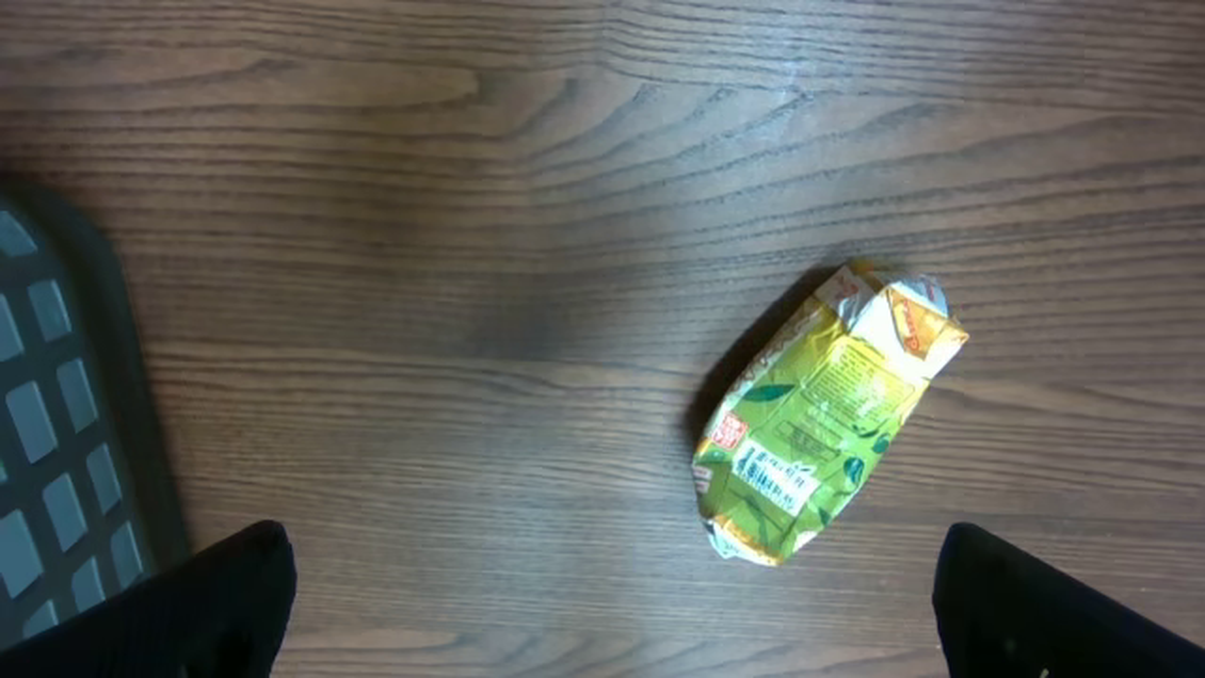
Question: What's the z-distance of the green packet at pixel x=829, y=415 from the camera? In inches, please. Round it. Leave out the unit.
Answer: 10

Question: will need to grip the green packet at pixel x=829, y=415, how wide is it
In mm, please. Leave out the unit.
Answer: 66

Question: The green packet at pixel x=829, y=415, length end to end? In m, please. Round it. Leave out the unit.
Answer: 0.14

